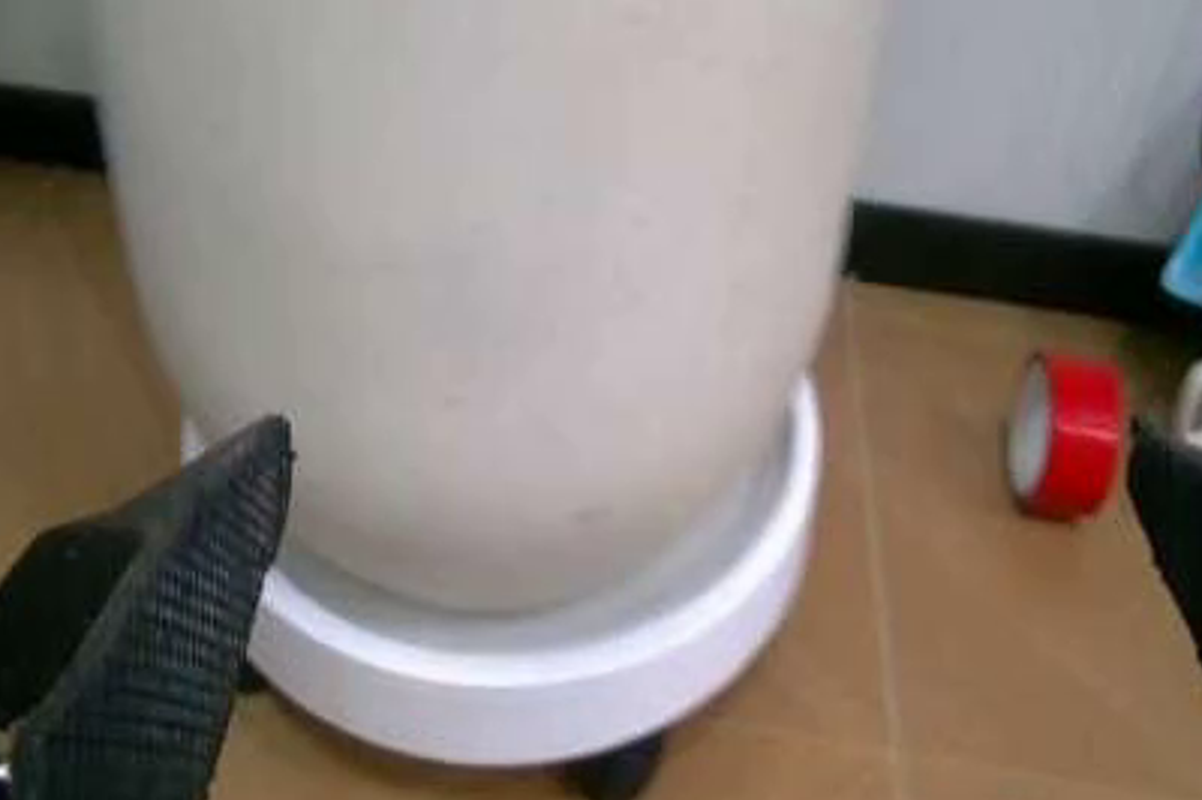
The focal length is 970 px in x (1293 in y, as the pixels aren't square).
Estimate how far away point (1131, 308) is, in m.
0.90
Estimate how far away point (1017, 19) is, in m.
0.81
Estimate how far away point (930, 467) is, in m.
0.76
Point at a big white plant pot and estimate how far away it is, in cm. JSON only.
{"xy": [479, 157], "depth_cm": 34.9}
